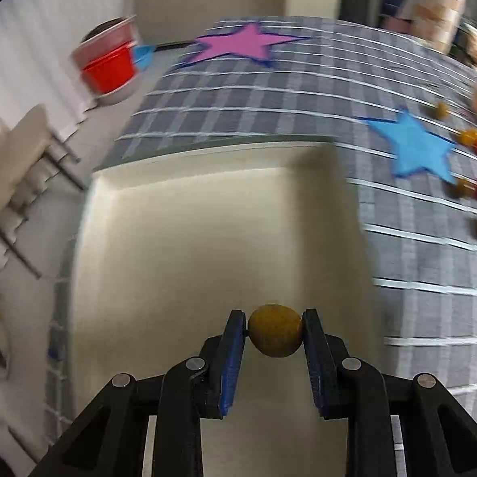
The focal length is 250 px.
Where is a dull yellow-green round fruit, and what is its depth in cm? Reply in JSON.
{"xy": [274, 332], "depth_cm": 10.7}
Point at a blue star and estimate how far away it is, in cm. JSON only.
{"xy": [417, 148], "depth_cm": 22.0}
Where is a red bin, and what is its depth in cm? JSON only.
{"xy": [111, 70], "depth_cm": 88.7}
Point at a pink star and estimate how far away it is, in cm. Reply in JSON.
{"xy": [247, 41], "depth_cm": 31.0}
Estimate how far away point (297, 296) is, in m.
0.165
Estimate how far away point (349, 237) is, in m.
0.155
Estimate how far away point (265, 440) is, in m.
0.130
